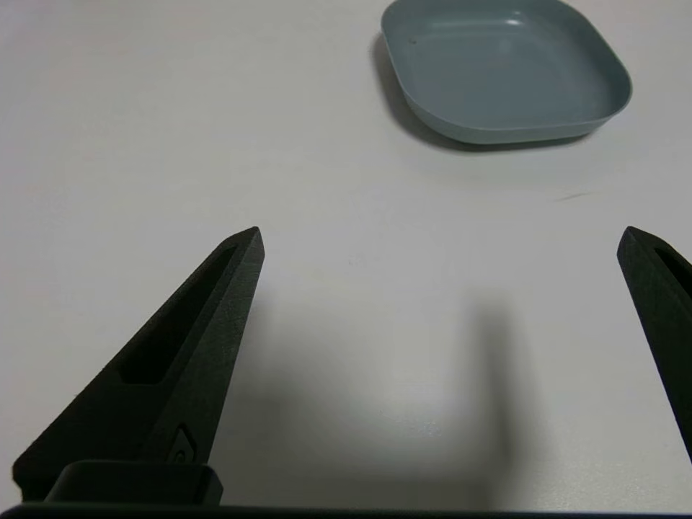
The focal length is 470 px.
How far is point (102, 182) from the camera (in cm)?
22.4
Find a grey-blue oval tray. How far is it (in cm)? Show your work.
Location: (512, 73)
Edge pixels: (396, 72), (626, 72)
Apparent size = 626 - 396 = 230 px
Physical size ~ 13.6 cm
Depth = focal length * physical size / apparent size = 470 * 13.6 / 230 = 27.8 cm
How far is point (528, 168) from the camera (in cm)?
25.1
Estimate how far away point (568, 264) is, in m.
0.22
